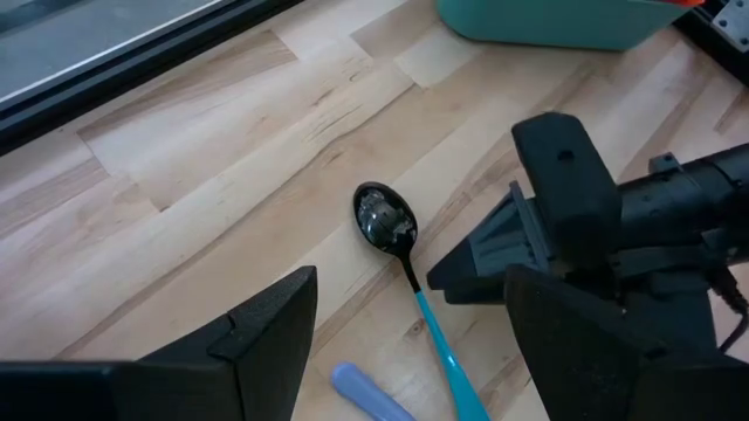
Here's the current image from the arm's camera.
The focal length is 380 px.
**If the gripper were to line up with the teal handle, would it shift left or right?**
Right

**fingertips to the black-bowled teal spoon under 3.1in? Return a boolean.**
False

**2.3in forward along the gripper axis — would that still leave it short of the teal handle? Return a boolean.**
True

